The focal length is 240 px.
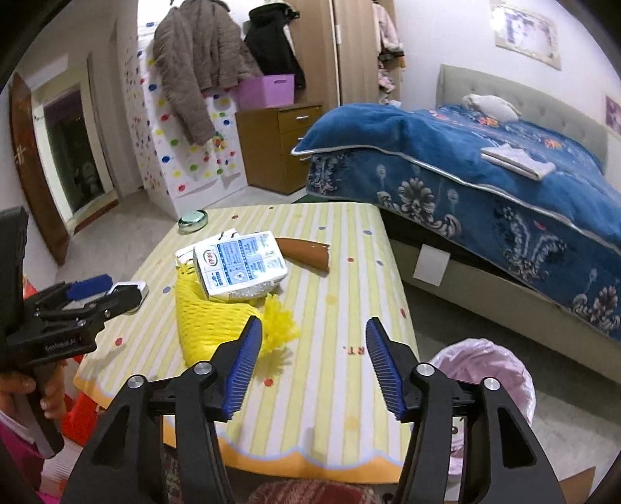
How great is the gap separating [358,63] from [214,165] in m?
1.287

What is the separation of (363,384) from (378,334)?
143 mm

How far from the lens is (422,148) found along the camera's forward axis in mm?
425

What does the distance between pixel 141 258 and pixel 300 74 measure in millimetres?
1594

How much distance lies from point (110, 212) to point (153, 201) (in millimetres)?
922

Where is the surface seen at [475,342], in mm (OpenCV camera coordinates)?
(319, 156, 375)

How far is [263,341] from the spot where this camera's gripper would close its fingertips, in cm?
10.1

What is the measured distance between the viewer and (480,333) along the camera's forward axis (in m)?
0.656

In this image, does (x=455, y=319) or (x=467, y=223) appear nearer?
(x=467, y=223)

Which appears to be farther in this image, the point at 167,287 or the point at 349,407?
the point at 167,287

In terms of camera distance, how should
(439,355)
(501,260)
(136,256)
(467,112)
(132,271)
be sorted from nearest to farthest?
(439,355) < (501,260) < (132,271) < (136,256) < (467,112)

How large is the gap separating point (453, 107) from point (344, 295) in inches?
85.57

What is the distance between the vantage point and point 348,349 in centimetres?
24.5

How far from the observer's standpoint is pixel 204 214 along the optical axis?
0.471m

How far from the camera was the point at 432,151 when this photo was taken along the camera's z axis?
1.357 feet

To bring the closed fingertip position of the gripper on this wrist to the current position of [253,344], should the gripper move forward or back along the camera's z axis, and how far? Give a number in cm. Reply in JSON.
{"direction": "back", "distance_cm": 2.3}

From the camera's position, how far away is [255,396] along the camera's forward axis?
0.206 meters

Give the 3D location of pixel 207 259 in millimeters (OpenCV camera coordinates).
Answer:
(-122, -5, 256)

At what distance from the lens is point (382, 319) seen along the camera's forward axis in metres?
0.276

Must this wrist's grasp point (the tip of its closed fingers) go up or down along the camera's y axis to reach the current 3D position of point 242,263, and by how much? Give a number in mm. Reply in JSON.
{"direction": "up", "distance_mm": 37}

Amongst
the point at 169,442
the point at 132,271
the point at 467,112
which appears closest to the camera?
the point at 169,442

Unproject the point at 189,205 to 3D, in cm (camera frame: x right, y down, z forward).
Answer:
(-84.4, -39.9, 144.7)

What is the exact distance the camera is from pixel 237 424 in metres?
0.182

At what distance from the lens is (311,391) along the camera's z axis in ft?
0.687

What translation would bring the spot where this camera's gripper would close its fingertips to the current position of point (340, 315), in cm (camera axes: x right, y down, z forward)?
(3.1, 2.5, 15.2)

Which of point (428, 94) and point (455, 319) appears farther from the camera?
point (428, 94)

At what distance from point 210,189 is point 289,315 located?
5.195ft
